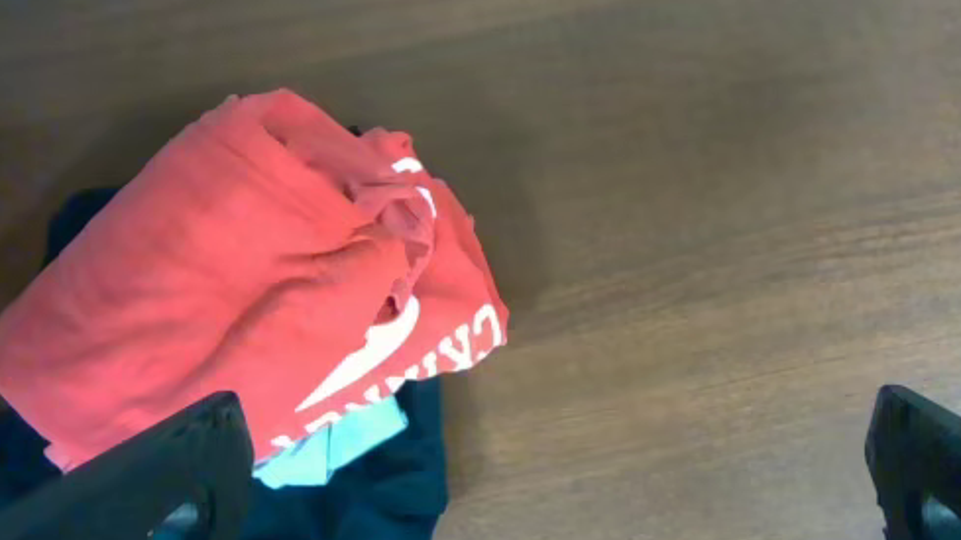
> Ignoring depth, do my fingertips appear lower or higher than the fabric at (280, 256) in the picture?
Lower.
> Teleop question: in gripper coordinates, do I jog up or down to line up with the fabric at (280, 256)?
Down.
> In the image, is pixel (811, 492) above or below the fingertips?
Below.
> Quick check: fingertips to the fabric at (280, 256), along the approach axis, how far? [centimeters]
24.6 cm.
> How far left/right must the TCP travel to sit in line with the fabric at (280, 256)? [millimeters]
165 mm to the left.
